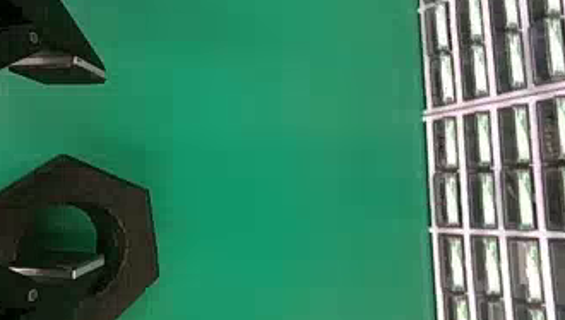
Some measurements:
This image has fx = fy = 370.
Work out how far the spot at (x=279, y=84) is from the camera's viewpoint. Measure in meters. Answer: 0.36 m
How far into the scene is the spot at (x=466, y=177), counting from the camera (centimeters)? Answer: 50 cm
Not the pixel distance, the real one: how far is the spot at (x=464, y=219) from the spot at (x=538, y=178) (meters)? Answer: 0.10 m
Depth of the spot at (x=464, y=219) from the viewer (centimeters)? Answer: 50 cm
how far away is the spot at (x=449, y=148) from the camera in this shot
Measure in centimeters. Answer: 52 cm
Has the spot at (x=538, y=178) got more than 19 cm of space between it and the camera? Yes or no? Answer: yes
